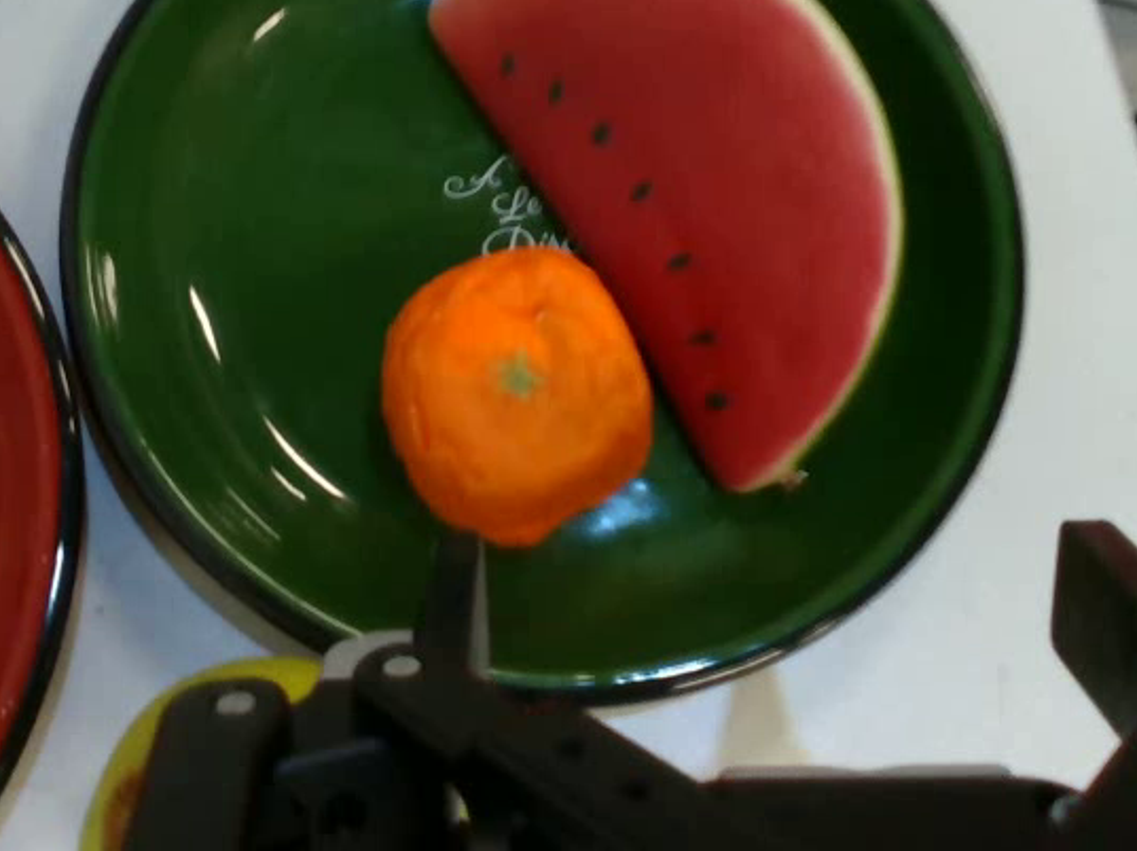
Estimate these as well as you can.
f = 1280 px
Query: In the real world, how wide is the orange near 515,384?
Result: Probably around 2.2 inches.
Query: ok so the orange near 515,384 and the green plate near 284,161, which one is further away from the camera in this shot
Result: The green plate is more distant.
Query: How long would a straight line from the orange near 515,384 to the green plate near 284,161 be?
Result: Roughly 3.9 inches in a straight line.
